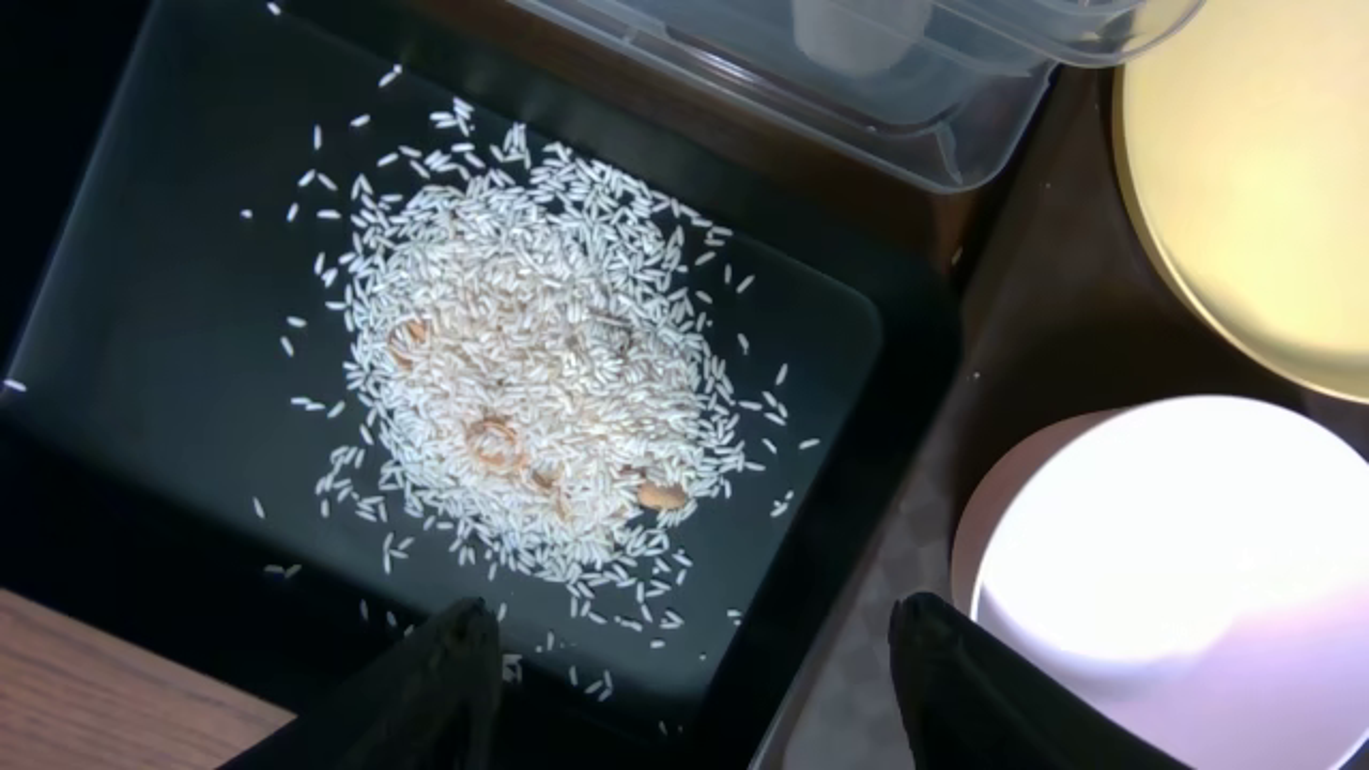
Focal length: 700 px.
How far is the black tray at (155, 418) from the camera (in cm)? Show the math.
Actual span ~ 26.6 cm
Opposite edges: (32, 222), (844, 576)
Apparent span = sqrt((844 - 32)**2 + (576 - 222)**2) = 886 px
Distance = focal length * actual span / apparent span = 700 * 26.6 / 886 = 21.0 cm
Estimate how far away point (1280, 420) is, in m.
0.18
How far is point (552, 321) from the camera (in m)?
0.21
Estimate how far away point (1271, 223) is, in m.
0.22
